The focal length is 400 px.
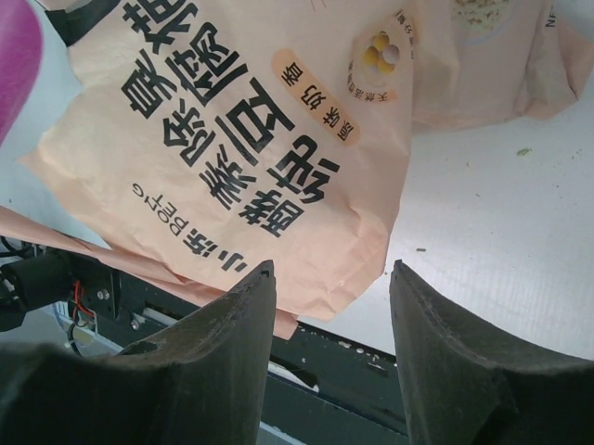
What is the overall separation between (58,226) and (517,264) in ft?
1.796

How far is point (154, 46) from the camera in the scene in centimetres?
17.3

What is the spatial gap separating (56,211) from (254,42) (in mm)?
492

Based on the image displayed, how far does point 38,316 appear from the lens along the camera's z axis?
634mm

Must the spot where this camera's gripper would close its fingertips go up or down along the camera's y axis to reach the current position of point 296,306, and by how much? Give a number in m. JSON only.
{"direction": "down", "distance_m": 0.026}

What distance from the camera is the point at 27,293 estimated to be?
0.485 m

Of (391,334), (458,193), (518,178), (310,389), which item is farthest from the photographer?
(310,389)

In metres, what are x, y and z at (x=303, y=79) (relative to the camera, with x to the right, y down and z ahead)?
(0.003, -0.056, 0.157)

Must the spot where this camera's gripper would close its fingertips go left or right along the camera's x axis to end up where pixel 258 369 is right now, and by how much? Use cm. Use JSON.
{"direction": "left", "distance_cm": 2.4}

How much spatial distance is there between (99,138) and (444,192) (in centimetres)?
20.7

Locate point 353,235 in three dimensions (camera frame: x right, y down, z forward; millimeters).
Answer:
(26, 6, 185)

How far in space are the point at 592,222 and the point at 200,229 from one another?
0.735 feet

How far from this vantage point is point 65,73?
479 mm

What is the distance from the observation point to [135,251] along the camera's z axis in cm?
22.2

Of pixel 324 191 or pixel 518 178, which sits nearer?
pixel 324 191

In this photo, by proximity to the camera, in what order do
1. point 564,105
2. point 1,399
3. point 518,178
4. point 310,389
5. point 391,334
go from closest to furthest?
point 1,399 < point 564,105 < point 518,178 < point 391,334 < point 310,389

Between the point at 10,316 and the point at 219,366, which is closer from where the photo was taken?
the point at 219,366

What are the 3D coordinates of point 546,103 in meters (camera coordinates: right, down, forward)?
(0.148, -0.071, 0.223)

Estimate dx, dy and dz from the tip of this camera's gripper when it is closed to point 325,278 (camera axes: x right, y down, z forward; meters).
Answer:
(0.001, 0.010, 0.047)

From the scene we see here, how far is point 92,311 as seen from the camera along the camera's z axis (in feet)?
1.766

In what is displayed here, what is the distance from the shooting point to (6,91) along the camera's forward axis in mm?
232

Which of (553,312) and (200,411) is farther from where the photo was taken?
(553,312)

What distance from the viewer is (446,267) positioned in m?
0.278

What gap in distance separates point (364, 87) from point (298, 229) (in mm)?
69

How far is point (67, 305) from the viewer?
58.6 centimetres

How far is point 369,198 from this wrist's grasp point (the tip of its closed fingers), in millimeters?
44

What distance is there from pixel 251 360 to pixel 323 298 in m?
0.100
